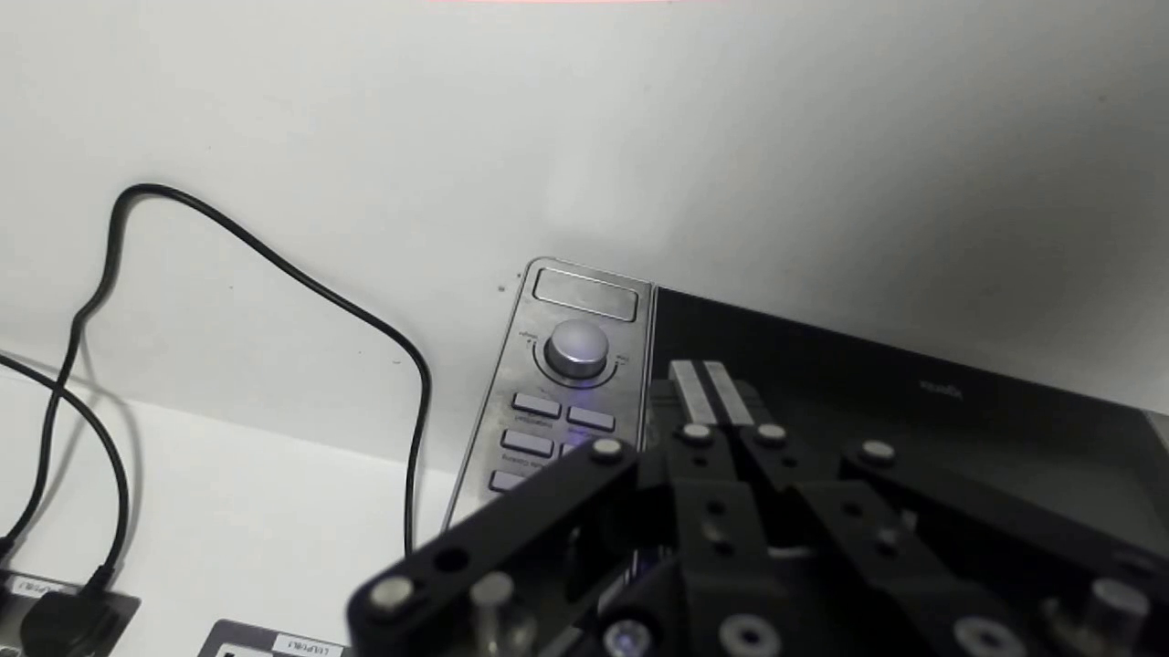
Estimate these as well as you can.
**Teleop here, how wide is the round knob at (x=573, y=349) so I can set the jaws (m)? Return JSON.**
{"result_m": 0.032}

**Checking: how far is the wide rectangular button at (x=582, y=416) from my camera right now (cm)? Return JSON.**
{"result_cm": 29.9}

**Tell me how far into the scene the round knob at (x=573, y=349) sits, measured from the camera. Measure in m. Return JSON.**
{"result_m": 0.315}

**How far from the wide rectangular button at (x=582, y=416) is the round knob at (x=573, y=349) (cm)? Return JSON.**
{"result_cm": 3.5}

